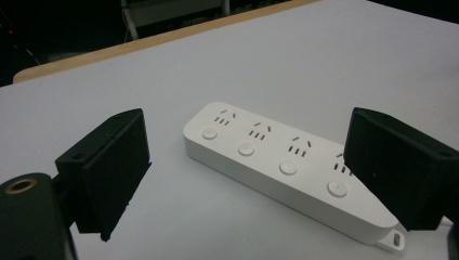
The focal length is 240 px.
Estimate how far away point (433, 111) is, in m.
0.296
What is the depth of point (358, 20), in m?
0.520
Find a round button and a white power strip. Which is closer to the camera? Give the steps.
Round button: pixel (337, 187), depth ~ 19.0 cm
White power strip: pixel (287, 163), depth ~ 21.0 cm
Compare the depths: 19.0 < 21.0
Answer: round button
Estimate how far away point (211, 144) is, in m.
0.232
